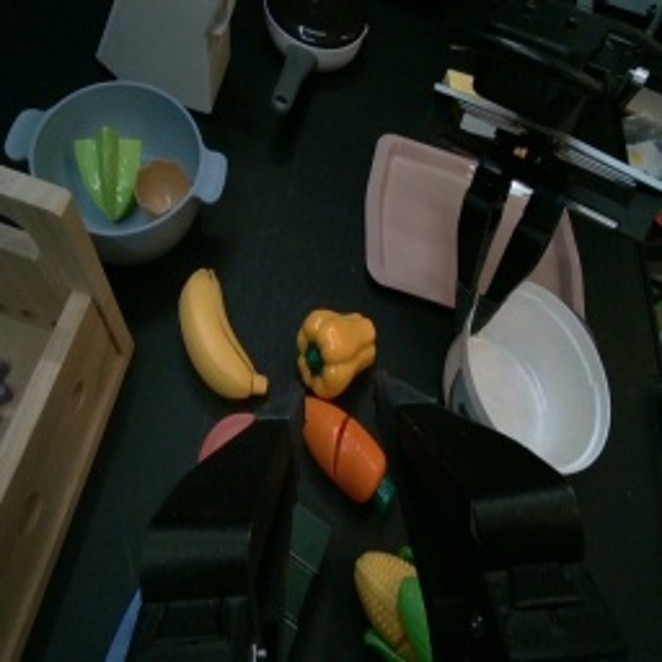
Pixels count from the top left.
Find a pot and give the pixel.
(316, 32)
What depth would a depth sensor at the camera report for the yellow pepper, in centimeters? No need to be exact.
31 cm
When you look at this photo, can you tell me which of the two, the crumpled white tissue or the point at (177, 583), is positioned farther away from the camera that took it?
Crumpled white tissue not found
